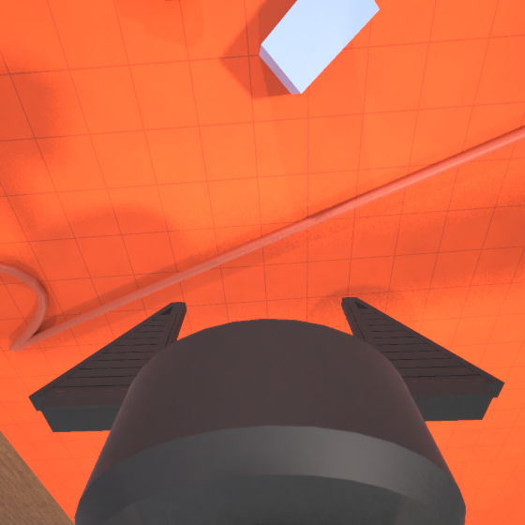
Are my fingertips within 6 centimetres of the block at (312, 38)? No
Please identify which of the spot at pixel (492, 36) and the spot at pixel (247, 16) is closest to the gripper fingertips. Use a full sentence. Weighing the spot at pixel (492, 36) against the spot at pixel (247, 16), the one closer to the hand is the spot at pixel (247, 16).
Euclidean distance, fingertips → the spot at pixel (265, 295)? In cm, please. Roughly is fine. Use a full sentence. The gap from the gripper tips to the spot at pixel (265, 295) is around 9 centimetres.
